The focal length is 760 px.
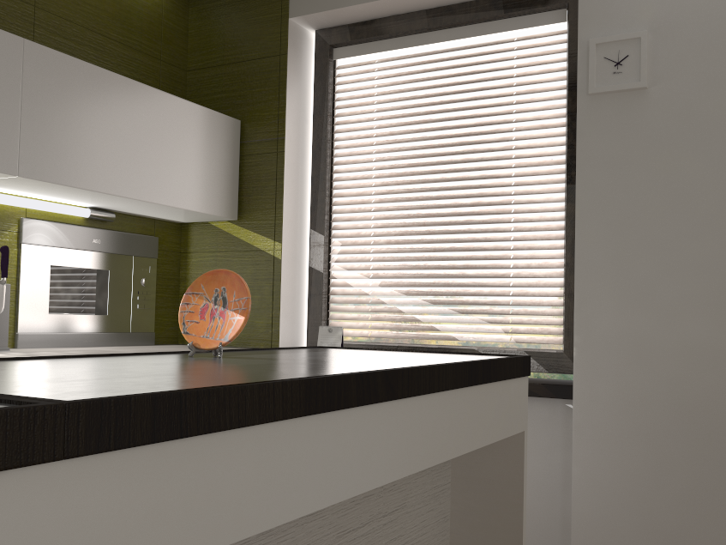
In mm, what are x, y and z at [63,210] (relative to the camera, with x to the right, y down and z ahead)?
(-1119, -230, 2871)

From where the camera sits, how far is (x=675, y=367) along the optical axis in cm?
229

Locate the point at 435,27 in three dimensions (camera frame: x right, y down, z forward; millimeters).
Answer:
(291, -987, 3078)

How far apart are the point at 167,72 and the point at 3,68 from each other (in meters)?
1.13

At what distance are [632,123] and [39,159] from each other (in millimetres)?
1881

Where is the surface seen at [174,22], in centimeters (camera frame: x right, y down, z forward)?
(-84, -111, 344)

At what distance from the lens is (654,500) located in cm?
230

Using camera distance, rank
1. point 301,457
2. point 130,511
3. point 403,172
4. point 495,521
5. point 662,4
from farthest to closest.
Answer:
point 403,172, point 662,4, point 495,521, point 301,457, point 130,511

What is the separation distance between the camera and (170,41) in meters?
3.42

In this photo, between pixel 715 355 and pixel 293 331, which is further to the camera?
pixel 293 331

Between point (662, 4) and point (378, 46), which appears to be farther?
point (378, 46)

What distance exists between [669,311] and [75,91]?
204 centimetres

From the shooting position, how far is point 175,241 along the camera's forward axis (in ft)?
11.3

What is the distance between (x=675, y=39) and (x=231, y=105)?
185cm

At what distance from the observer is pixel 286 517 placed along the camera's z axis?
40.9 inches

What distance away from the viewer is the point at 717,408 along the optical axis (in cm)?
223

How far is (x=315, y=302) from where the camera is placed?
10.7ft

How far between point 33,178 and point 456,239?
153 cm

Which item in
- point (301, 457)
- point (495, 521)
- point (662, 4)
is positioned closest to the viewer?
point (301, 457)

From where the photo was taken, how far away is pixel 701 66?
232 centimetres

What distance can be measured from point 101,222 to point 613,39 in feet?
6.66

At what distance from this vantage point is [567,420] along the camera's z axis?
8.38 feet
